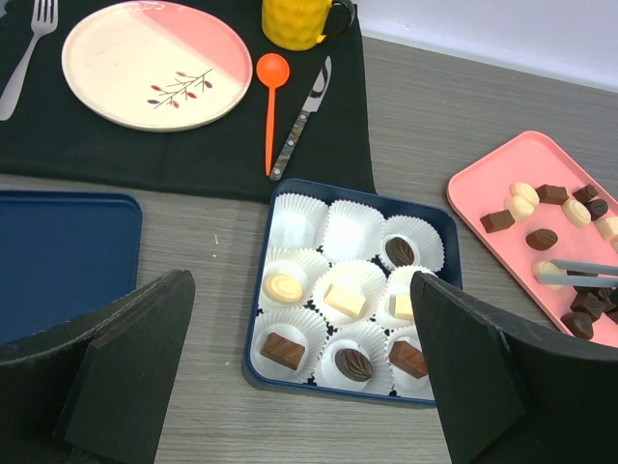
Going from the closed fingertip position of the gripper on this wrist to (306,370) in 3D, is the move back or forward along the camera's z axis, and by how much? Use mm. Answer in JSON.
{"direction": "forward", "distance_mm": 166}

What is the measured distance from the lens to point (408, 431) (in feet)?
1.082

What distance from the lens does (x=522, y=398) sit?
7.4cm

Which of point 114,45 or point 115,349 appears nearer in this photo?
point 115,349

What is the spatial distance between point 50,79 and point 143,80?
9.4cm

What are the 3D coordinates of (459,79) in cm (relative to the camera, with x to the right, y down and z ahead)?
(22.4, -23.1, 56.4)

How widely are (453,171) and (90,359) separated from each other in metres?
0.472

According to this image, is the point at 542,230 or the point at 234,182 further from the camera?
the point at 542,230

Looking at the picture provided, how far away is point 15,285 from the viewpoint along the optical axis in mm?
314

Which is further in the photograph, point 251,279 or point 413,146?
point 413,146

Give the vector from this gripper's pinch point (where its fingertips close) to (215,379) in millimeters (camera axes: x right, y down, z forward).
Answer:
(-75, 103, 167)

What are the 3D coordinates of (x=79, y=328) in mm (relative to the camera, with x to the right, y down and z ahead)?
(-53, 22, 87)

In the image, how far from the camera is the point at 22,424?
0.201 feet

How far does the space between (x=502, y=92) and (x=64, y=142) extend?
0.588 metres

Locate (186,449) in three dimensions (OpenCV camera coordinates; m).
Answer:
(-0.095, 0.167, 0.290)

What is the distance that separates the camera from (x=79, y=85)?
1.318 feet

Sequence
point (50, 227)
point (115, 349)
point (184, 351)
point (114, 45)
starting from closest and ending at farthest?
point (115, 349)
point (184, 351)
point (50, 227)
point (114, 45)

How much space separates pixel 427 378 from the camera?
1.129ft

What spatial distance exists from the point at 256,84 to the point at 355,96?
0.130 metres

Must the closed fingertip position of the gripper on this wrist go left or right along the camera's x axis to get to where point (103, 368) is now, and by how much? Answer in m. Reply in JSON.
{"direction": "left", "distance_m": 0.043}

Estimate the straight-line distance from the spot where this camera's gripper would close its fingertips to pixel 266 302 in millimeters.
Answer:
201

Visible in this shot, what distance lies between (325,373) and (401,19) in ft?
1.764

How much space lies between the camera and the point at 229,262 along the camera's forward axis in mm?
364

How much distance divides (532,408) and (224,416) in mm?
284

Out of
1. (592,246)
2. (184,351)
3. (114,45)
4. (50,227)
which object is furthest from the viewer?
(592,246)

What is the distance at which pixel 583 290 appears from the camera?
0.427 metres

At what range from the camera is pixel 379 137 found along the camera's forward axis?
47.7 cm
